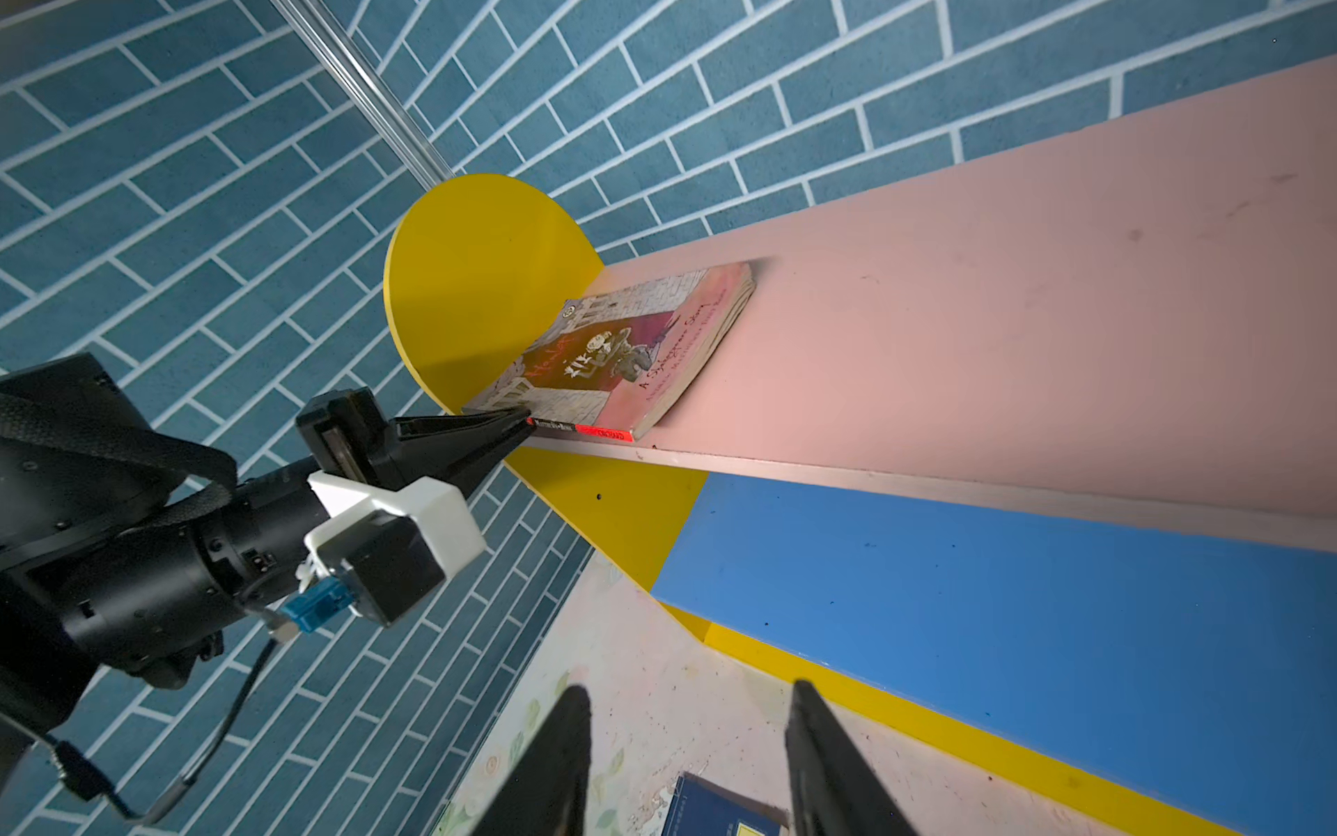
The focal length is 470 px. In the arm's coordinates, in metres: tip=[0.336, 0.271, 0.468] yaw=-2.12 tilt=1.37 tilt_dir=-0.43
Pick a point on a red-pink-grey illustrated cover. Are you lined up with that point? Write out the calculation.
Red-pink-grey illustrated cover: at (601, 375)
Where the gripper would land if lowered vertically: (770, 779)
Offset right in the picture ≈ -0.075 m
Offset up in the picture ≈ 0.209 m
Picture right, in the arm's axes = (cos(yaw), sin(yaw)) = (cos(-2.12), sin(-2.12)) = (-0.522, -0.853)
Picture up, in the arm's axes = (-sin(yaw), cos(yaw)) = (0.853, -0.522)
Move = offset right * picture right + offset up * picture up = -0.075 * (-0.522, -0.853) + 0.209 * (0.853, -0.522) = (0.217, -0.045) m
Goal = tip + move = (0.336, 0.271) + (0.217, -0.045) = (0.553, 0.226) m
Length of the move = sqrt(0.217^2 + (-0.045)^2) = 0.222 m
Lined up (within 0.02 m)? 0.222 >= 0.02, so no
